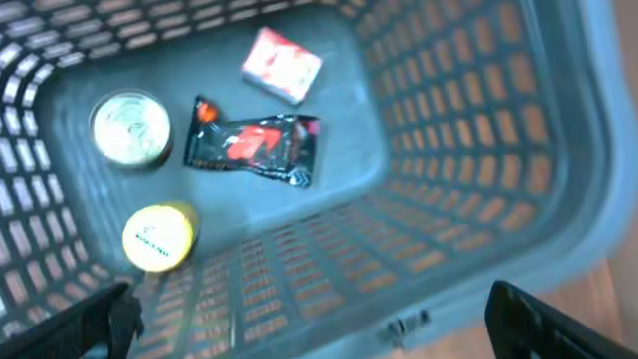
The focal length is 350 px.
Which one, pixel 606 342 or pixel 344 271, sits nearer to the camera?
pixel 606 342

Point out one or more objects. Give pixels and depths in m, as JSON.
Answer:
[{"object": "small red box", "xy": [281, 66], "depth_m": 0.374}, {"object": "yellow-lidded tub", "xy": [158, 237], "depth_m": 0.300}, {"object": "silver can", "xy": [129, 126], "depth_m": 0.346}]

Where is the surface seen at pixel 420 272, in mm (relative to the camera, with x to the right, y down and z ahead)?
(68, 62, 234)

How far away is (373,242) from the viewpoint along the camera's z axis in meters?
0.297

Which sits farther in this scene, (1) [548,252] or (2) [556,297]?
(2) [556,297]

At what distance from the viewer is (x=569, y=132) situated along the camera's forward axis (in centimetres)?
21.5

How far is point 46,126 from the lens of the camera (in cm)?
35.2

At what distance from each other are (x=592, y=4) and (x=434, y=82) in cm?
12.4

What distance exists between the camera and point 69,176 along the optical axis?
1.185ft

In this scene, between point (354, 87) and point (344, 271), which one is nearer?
point (344, 271)

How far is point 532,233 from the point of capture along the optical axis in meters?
0.227

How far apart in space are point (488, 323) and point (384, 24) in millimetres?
300

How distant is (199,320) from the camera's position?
10.27 inches

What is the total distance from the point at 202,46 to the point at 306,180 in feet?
0.614

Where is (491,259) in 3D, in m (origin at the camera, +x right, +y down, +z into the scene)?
(0.109, 0.050, 0.221)

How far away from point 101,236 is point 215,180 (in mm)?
133

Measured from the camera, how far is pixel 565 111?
0.214 m

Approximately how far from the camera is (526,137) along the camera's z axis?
0.244m
